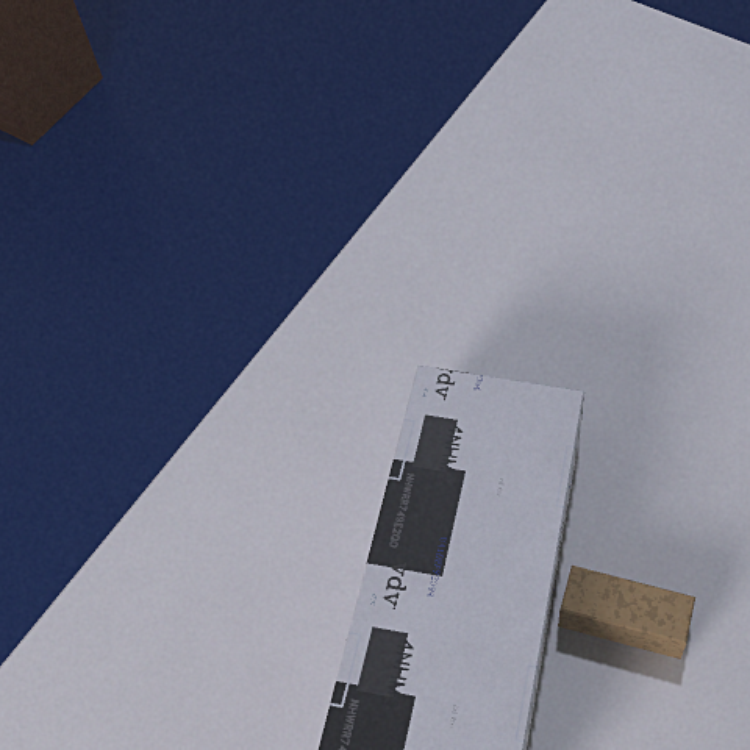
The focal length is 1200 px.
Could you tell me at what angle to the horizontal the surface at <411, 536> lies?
About 0 deg

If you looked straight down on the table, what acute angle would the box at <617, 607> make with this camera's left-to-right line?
About 19 deg

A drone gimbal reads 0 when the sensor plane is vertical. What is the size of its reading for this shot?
About 58 deg

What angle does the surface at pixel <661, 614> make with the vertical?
About 90 deg

